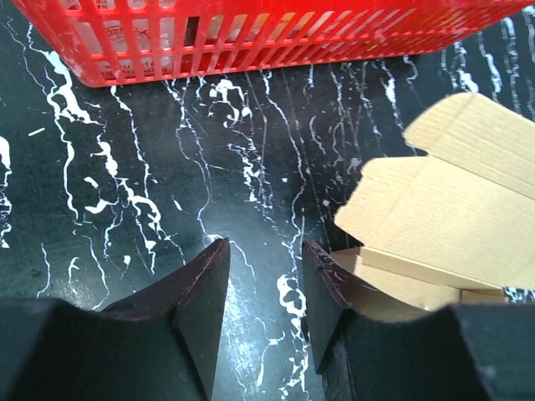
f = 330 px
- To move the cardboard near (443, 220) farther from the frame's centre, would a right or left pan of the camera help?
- left
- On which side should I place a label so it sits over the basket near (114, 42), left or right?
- left
